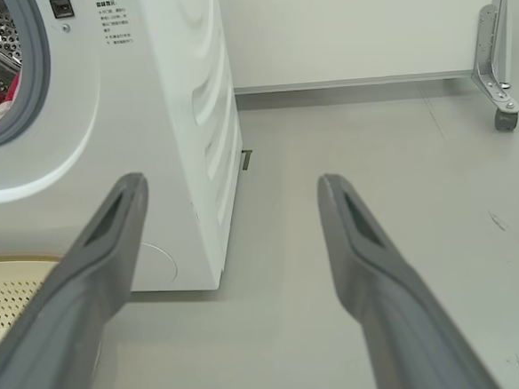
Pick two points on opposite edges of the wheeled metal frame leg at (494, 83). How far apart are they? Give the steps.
Real size ~ 24.9 cm
Edges: (479, 18), (505, 131)
Apparent size = sqrt((505 - 479)**2 + (131 - 18)**2) = 116 px
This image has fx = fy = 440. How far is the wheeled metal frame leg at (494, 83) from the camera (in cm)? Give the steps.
Distance from the camera = focal length * real size / apparent size = 440 * 24.9 / 116 = 94.4 cm
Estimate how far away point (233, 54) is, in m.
1.057
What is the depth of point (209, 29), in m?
0.696
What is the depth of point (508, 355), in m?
0.514
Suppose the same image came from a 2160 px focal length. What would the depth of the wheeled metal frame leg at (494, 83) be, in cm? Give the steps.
Distance from the camera = focal length * real size / apparent size = 2160 * 24.9 / 116 = 463.7 cm
